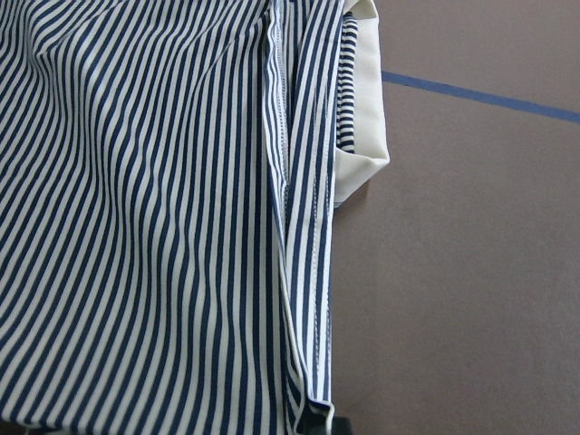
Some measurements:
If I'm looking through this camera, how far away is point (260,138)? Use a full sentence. The estimated depth of point (260,138) from the camera is 23.4 cm.
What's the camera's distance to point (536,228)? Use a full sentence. Point (536,228) has a depth from the camera of 25.1 cm.
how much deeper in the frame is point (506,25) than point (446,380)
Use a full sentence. Relative to point (446,380), point (506,25) is further back by 14.1 cm.
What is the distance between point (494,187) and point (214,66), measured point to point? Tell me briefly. Straight-line distance, point (494,187) to point (214,66): 19.1 cm.
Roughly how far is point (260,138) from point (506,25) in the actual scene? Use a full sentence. The distance from point (260,138) to point (506,25) is 25.1 cm.
